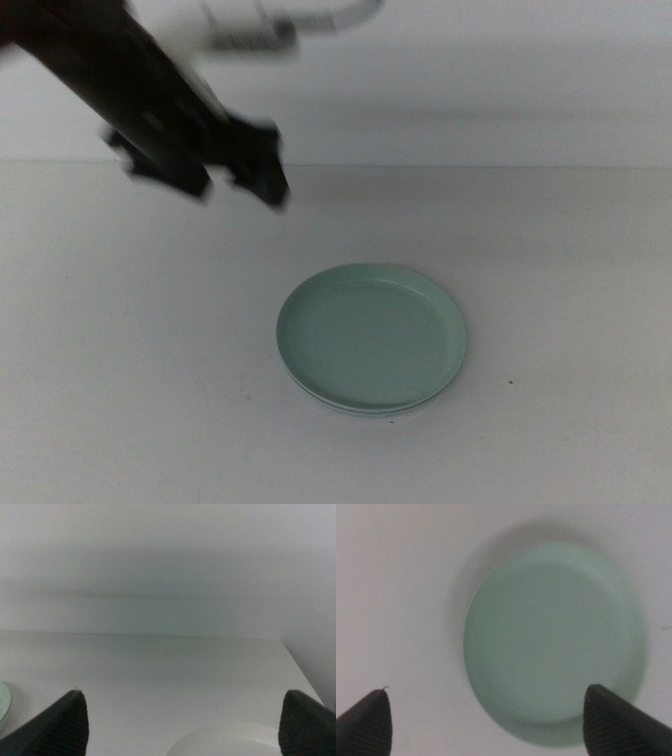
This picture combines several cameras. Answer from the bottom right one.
Query: How far off is the green bowl @ 553,644 from the hand's fingertips?
Result: 20.8 centimeters
